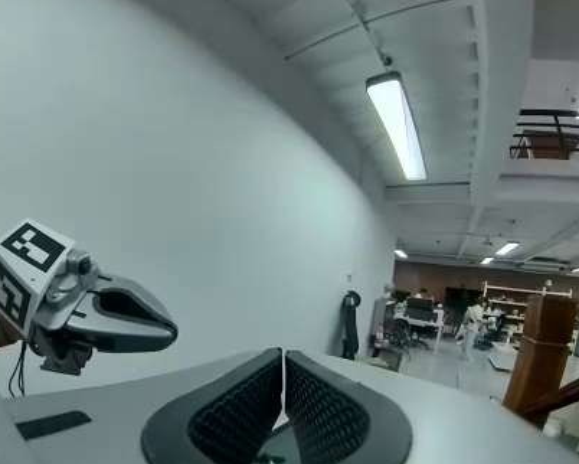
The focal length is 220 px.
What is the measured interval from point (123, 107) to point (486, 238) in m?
5.13

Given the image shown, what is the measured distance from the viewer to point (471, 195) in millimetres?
2114

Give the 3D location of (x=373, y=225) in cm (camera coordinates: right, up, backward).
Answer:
(98.7, 8.0, -246.4)

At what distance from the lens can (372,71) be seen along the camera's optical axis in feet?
3.92

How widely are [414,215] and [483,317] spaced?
3.23 meters

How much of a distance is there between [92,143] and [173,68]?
0.43 m

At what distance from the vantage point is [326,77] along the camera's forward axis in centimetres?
132.4

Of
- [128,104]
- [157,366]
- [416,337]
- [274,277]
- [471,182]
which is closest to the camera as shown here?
[128,104]

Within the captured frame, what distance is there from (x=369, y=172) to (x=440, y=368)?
160.39 inches

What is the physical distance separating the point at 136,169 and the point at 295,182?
0.87 metres

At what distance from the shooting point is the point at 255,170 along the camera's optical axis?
104.5 cm

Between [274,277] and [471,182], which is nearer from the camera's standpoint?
[274,277]

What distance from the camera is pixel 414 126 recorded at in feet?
3.79

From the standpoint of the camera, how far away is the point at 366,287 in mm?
2371

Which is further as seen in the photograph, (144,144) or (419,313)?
(419,313)

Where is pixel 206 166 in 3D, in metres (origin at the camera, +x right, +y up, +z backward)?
(-0.335, 0.268, -0.836)

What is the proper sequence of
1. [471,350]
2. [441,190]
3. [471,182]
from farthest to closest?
[471,350]
[441,190]
[471,182]

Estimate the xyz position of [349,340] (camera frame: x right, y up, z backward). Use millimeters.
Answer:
(521, -939, -1728)

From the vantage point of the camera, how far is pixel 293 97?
4.095 ft

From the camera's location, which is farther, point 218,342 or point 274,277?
point 274,277

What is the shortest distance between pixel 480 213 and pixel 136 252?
3873 millimetres

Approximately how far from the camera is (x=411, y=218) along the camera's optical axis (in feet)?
12.74

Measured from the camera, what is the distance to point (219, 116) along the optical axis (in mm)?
867
